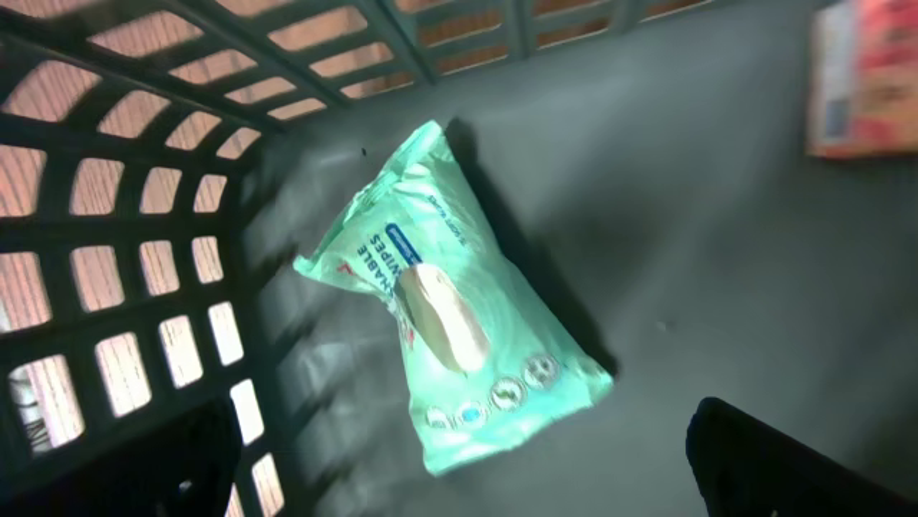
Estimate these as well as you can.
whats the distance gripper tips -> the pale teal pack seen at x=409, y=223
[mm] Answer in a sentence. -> The gap between the jaw tips and the pale teal pack seen at x=409, y=223 is about 88mm.
